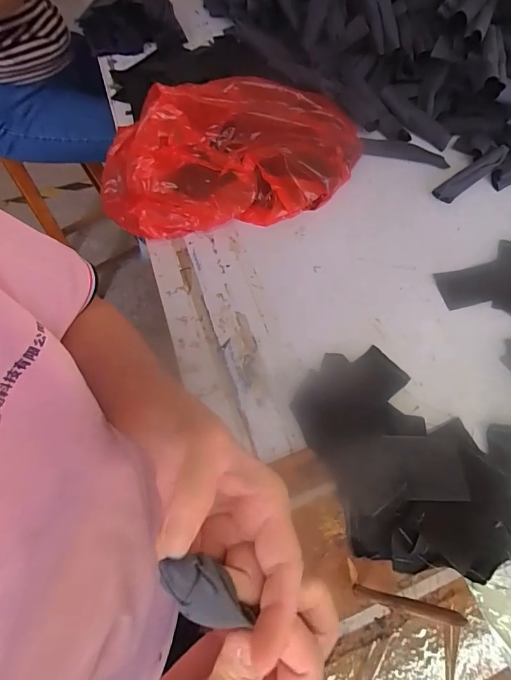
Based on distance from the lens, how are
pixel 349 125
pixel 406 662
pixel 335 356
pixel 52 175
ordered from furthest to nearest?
pixel 52 175 > pixel 349 125 > pixel 335 356 > pixel 406 662

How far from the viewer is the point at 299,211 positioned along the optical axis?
54.6 cm

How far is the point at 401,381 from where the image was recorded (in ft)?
1.42

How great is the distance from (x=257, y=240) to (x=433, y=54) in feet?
1.46

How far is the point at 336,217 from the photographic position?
558 millimetres

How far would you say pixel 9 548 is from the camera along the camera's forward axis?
0.24 metres

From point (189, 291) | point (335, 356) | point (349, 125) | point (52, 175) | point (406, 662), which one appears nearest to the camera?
point (406, 662)

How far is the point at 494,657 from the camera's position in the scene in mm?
322

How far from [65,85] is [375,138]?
27.32 inches

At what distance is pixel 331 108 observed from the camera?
559 millimetres

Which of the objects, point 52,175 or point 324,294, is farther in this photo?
point 52,175

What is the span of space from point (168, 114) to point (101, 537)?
1.686ft

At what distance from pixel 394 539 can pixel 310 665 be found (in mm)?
176

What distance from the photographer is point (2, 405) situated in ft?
0.79

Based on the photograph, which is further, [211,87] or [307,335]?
[211,87]

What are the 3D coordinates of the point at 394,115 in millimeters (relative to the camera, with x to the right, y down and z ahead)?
(246, -398, 634)

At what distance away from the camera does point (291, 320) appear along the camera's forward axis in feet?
1.59

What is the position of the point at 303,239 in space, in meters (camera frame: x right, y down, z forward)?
(0.071, -0.148, 0.546)

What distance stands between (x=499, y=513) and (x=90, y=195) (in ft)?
6.45

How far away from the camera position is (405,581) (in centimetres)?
34.9

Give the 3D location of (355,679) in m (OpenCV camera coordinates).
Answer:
(0.079, 0.258, 0.326)

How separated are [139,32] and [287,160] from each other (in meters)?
0.58

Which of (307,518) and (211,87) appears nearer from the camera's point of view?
(307,518)
